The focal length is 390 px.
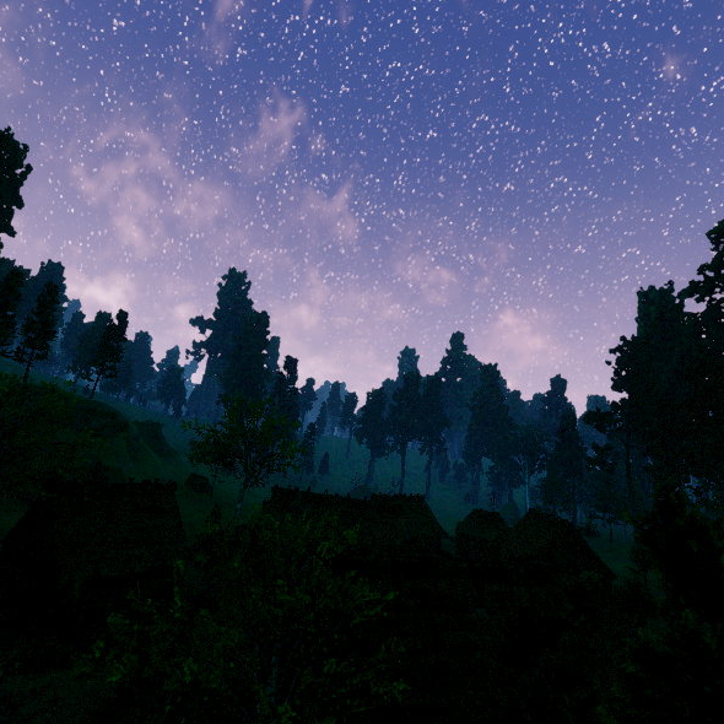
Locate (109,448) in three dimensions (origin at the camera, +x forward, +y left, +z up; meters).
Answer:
(62.28, 39.24, -13.37)

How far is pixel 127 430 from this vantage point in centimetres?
6664

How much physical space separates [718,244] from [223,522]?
97.1 meters

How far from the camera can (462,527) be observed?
57.8 meters

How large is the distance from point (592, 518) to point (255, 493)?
211 feet

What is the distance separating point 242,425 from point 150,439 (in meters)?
38.9

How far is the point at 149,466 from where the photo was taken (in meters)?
66.8

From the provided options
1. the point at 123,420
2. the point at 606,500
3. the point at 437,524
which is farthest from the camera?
the point at 606,500

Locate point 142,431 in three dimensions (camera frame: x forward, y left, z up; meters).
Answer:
(73.19, 40.18, -12.61)

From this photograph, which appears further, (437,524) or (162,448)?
(162,448)

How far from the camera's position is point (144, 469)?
211 ft

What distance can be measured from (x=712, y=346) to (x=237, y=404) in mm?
81625

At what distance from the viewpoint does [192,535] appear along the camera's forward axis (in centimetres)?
4606

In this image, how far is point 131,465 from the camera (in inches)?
2488

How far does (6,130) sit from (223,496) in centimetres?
7090

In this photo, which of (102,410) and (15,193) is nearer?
(102,410)

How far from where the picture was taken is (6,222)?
69115mm

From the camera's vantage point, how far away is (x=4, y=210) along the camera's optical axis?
68316mm

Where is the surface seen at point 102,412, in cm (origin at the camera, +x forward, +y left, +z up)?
(6332, 4113, -798)

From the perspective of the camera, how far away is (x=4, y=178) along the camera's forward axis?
67.4m

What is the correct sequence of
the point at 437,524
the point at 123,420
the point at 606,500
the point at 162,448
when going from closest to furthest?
the point at 437,524 → the point at 123,420 → the point at 606,500 → the point at 162,448

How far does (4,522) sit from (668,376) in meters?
101

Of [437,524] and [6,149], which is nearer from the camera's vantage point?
[437,524]
